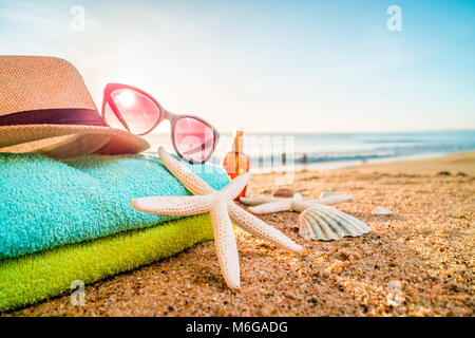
Question: Quick check: how far is the spot at pixel <20, 80> from the seashell located at <329, 224>, in millimetres?
Answer: 338 mm

Question: Looking at this photo, what's the depth of the spot at pixel <348, 229>, in millimetres?
Answer: 425 mm

Question: Does the sunglasses lens located at <132, 111> fall at a range of less than 280 mm from the camera?
Answer: nope

Question: If I'm looking through this camera, how far away is the pink sunglasses located at <152, 115>, in millimetres?
Answer: 417 mm

